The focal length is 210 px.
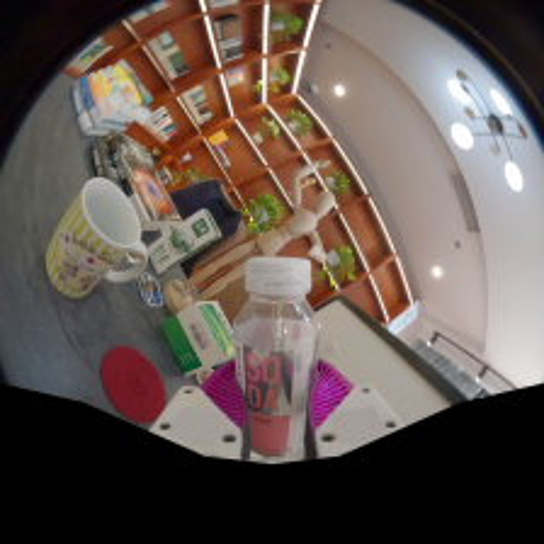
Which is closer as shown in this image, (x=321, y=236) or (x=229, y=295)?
(x=229, y=295)

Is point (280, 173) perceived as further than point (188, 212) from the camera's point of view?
Yes

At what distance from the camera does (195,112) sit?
5.412 feet

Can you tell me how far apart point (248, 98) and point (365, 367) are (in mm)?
2830

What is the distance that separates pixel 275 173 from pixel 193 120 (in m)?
1.159

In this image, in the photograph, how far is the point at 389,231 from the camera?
2321 millimetres

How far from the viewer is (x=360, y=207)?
2.296 meters

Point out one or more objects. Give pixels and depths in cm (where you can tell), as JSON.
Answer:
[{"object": "red lid", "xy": [132, 382], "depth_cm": 15.8}, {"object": "mug", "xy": [95, 236], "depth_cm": 10.9}, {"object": "worktop", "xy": [49, 329]}]

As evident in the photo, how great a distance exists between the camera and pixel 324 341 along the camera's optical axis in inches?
37.51

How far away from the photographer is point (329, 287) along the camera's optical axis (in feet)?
7.798

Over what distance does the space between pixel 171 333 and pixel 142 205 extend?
0.690 ft

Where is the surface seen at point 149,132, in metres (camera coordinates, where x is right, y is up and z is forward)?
(-1.193, 1.332, 1.428)

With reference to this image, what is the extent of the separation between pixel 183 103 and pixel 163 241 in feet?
6.764

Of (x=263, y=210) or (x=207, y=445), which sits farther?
(x=263, y=210)

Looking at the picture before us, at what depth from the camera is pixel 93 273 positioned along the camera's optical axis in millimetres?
131

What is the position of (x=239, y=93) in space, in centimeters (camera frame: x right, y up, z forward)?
(-39.2, 203.4, 175.1)

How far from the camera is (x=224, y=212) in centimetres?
97.1

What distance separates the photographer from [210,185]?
0.912 m
